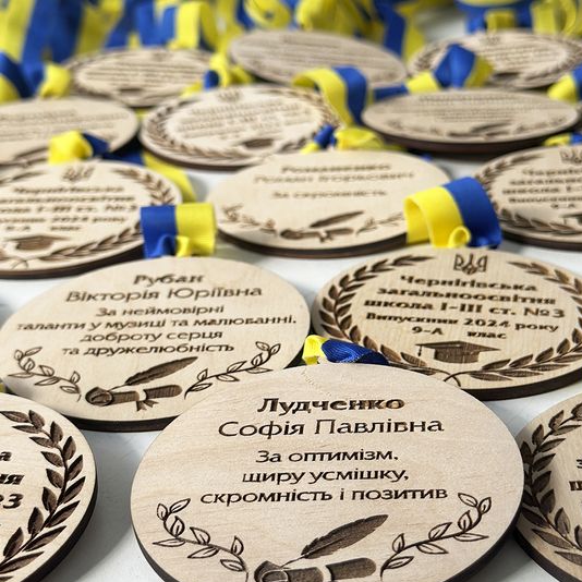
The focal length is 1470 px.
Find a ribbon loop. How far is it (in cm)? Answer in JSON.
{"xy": [452, 216], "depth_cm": 33.2}
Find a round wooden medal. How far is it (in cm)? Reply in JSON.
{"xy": [325, 495], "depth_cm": 25.9}
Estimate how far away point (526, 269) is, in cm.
32.0
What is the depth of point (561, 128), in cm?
38.8
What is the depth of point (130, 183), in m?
0.368
